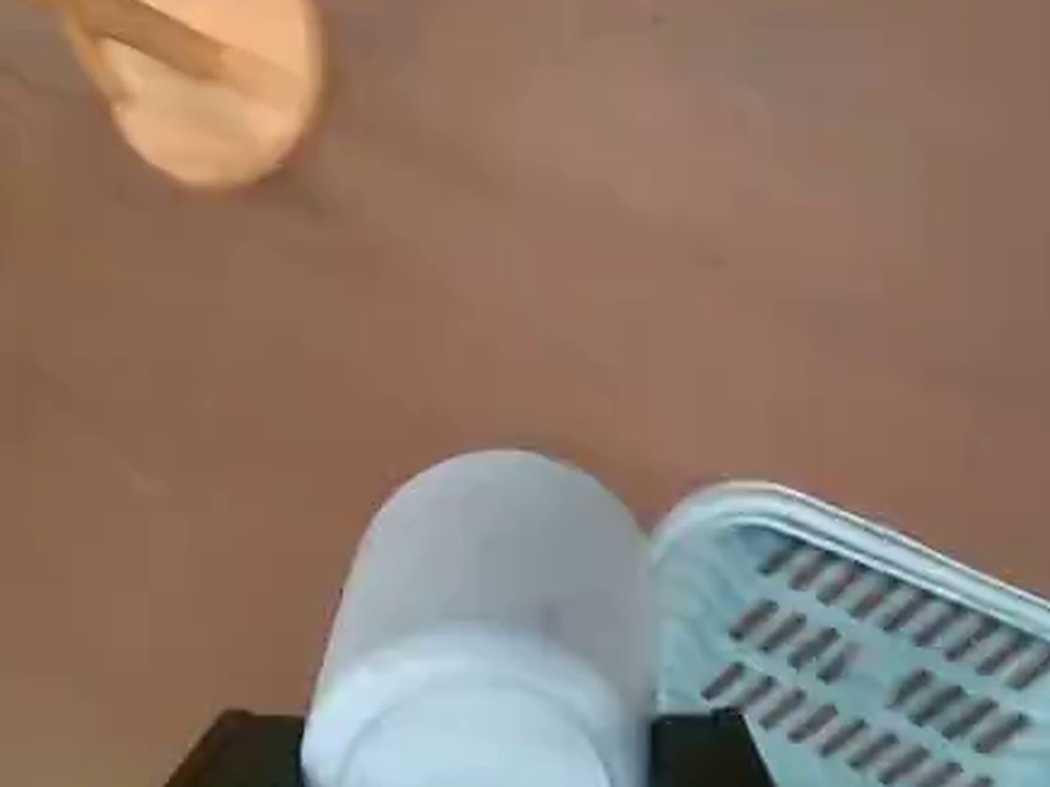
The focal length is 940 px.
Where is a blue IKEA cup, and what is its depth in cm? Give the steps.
Position in the image: (479, 691)
Opposite edges: (316, 685), (649, 710)
Size in the image = sqrt((649 - 316)^2 + (710 - 685)^2) = 334 px
Real size ≈ 4.6 cm
Distance = focal length * real size / size in the image = 940 * 4.6 / 334 = 12.9 cm
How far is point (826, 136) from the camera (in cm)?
49.6
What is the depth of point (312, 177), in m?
0.572
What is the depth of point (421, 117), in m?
0.550
